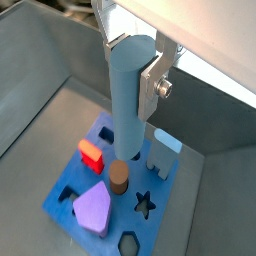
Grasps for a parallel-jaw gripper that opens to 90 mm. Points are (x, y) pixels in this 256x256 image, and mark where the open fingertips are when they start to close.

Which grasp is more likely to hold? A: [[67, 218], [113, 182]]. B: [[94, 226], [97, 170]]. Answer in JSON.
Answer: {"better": "A", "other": "finger_hits_object"}

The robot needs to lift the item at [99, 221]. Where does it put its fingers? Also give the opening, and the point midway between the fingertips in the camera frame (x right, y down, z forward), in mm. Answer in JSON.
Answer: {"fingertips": [[75, 233], [116, 198]], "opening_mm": 75, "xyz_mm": [-46, 108, 257]}

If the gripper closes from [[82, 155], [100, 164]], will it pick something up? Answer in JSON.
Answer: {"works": false, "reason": "too_narrow"}

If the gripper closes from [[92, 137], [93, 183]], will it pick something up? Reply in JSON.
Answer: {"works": true}

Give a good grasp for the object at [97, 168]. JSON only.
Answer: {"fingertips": [[77, 147], [106, 169]]}

